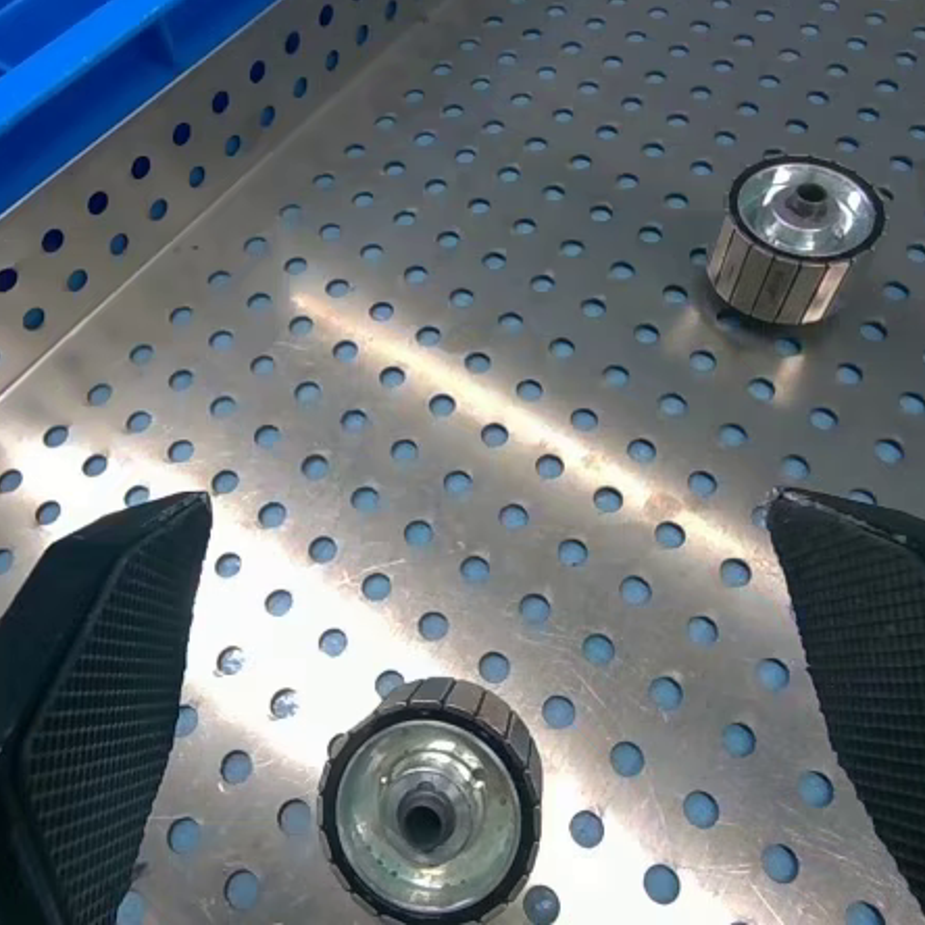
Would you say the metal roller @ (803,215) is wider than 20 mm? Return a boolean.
True
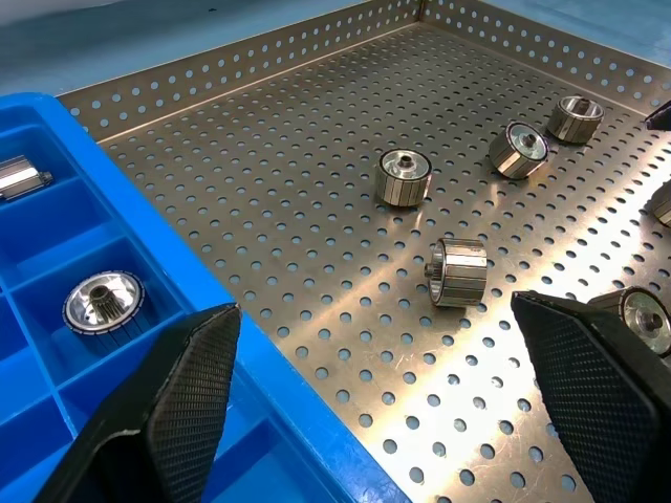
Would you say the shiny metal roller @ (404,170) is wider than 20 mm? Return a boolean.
True
